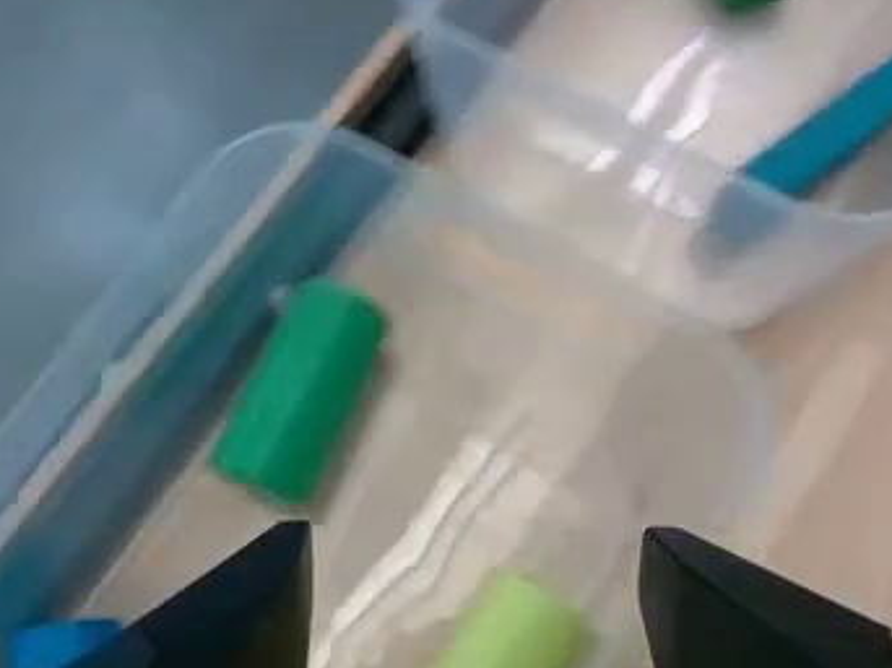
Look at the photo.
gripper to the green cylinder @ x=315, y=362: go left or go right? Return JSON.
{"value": "left"}
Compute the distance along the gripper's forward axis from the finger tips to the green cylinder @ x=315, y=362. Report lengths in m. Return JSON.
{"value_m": 0.131}
